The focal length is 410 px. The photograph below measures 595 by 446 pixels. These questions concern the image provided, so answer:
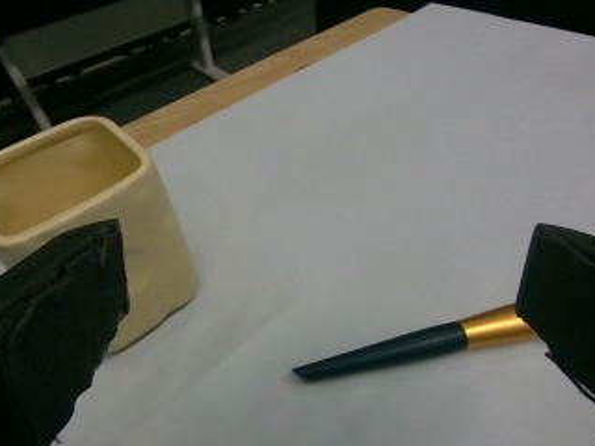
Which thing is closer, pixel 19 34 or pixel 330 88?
pixel 330 88

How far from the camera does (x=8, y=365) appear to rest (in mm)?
54

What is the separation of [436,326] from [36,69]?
1.73m

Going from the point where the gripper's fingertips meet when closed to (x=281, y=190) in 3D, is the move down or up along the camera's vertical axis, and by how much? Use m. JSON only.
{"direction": "up", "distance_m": 0.036}

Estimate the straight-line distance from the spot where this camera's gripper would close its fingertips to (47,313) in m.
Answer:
0.07

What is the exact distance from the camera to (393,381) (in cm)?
22.9

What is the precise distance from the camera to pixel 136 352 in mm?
249

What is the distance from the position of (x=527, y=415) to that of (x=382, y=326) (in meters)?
0.09

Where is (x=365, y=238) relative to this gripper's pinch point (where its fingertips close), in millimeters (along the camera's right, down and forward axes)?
(45, 4, 191)

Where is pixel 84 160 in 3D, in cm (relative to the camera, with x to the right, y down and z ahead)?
(-13.2, -3.9, 24.5)

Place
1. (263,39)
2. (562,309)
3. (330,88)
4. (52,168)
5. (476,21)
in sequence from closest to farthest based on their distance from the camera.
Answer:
(562,309) → (52,168) → (330,88) → (476,21) → (263,39)

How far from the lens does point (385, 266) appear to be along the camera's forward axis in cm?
28.6

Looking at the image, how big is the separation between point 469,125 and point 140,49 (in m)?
2.06

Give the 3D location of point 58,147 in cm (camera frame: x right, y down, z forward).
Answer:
(-14.0, -4.4, 23.2)

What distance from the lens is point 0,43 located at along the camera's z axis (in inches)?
50.98

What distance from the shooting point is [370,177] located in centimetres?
35.2

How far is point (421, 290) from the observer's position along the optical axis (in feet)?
0.89

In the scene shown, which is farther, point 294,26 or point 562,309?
point 294,26

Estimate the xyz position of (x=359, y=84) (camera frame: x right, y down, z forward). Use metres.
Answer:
(0.071, -0.159, 0.465)

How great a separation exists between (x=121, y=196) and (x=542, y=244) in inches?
6.69

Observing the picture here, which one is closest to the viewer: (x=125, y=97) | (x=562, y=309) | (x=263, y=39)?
(x=562, y=309)

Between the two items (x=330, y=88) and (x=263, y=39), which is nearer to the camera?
(x=330, y=88)

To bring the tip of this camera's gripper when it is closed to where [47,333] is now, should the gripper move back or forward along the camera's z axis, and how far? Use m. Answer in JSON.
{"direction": "back", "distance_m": 0.053}

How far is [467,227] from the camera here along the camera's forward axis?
0.31m

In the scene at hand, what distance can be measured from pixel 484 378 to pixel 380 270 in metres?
0.09

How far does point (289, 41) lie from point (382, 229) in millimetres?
1961

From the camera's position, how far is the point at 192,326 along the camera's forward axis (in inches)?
10.26
